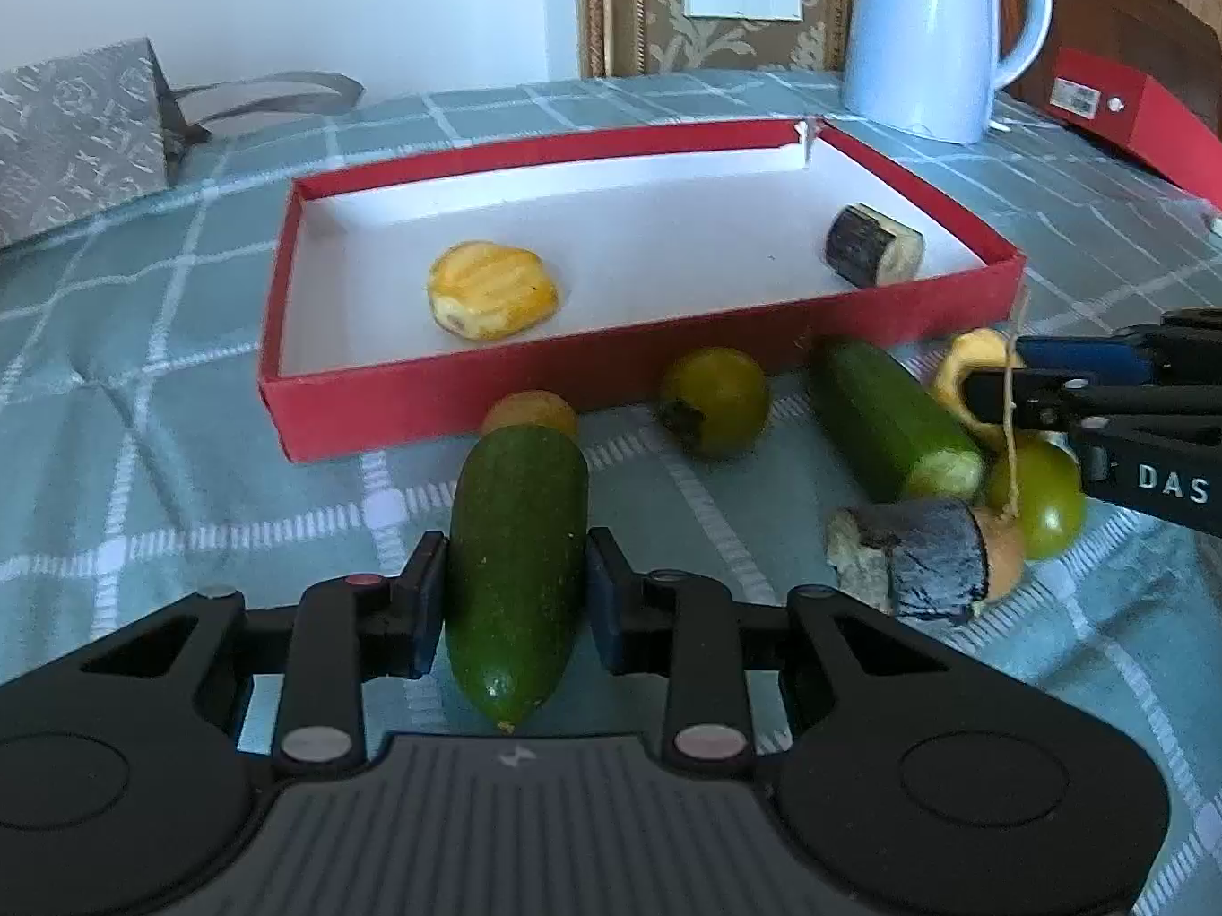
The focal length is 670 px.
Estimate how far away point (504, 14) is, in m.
0.703
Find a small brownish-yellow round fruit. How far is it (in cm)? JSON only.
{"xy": [713, 406], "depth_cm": 18.7}
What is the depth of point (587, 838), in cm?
4.8
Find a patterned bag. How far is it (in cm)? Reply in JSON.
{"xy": [30, 151], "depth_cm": 36.5}
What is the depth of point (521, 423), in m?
0.170
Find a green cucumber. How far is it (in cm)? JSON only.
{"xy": [903, 446], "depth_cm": 16.5}
